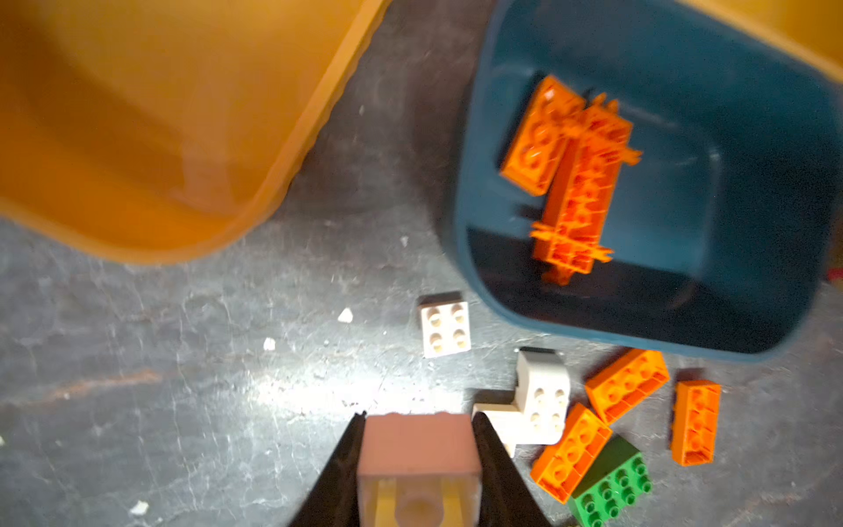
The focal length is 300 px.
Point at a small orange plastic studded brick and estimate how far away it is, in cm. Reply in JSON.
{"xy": [636, 374], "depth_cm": 22.8}
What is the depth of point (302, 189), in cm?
17.9
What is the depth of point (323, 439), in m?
0.195
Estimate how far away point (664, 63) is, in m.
0.178
